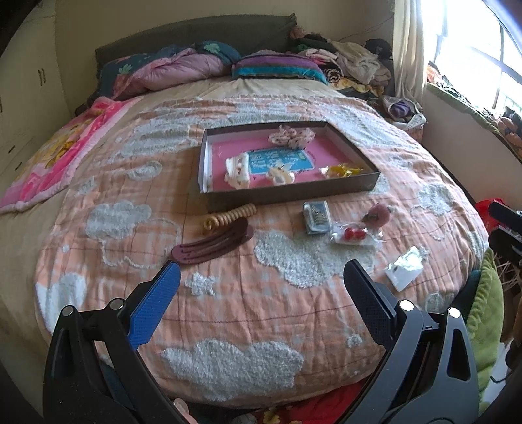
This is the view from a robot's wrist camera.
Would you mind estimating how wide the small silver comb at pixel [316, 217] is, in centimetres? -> 3.7 centimetres
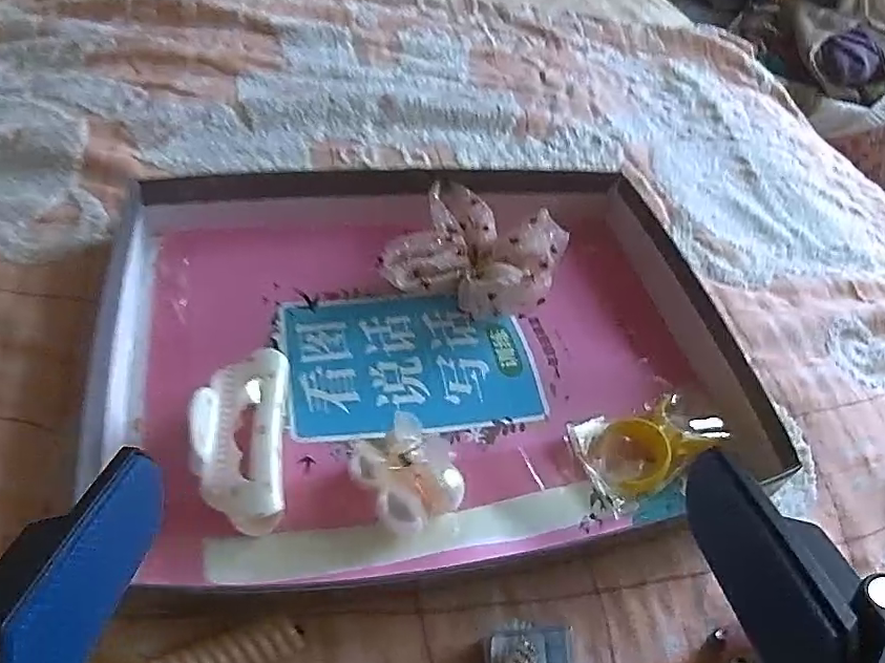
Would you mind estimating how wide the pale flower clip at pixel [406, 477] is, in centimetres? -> 3.4 centimetres
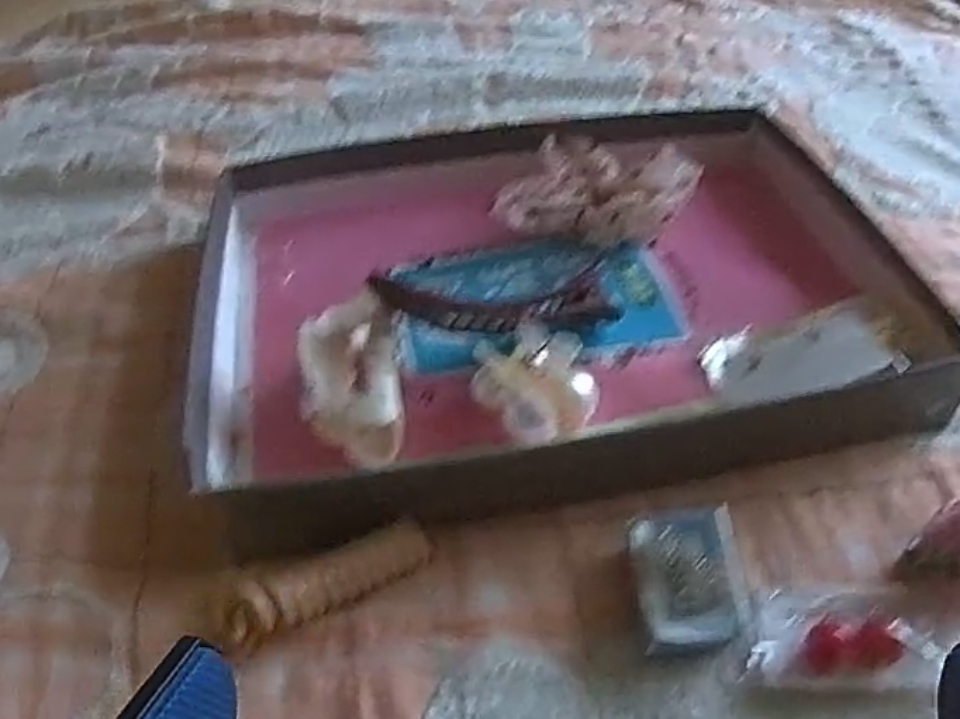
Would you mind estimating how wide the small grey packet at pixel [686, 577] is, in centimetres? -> 3.5 centimetres
